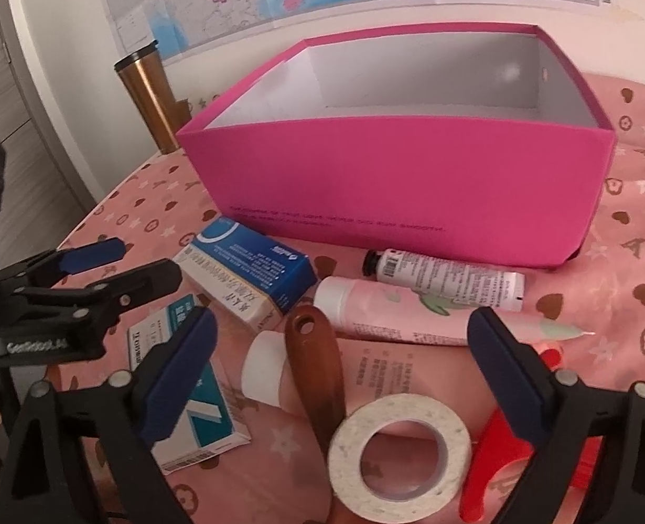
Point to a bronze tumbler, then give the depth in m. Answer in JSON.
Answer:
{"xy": [148, 97], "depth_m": 0.430}

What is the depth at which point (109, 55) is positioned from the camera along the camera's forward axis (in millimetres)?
580

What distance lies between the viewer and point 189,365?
88mm

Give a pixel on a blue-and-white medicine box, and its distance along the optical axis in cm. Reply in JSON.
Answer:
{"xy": [248, 276], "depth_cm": 21.5}

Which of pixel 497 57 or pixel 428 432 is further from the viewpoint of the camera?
pixel 497 57

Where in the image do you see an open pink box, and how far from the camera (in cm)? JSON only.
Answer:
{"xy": [405, 176], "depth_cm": 16.8}

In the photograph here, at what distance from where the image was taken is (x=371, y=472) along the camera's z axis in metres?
0.130

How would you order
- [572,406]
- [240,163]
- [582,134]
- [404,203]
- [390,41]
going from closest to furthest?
[572,406] → [582,134] → [404,203] → [240,163] → [390,41]

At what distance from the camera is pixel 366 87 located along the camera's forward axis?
14.45 inches

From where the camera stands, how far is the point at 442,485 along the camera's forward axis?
0.342ft

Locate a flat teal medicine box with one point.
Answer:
[195,407]

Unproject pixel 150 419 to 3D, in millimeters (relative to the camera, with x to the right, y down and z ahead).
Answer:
(-42, 40, 64)

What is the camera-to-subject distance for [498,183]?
144mm

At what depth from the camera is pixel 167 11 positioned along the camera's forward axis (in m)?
0.423

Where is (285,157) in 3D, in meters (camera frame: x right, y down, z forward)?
(-0.024, -0.065, 0.195)

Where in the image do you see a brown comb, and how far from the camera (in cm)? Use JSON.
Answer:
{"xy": [321, 391], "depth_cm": 13.5}

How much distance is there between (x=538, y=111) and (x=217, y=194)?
34.9cm

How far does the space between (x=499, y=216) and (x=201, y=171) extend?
22.3cm

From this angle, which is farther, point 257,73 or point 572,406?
point 257,73

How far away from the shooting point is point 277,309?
207 mm

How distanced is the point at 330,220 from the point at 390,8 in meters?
0.304

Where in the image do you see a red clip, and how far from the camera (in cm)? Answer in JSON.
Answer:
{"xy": [499, 464], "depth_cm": 10.1}

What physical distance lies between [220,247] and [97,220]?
1.010ft
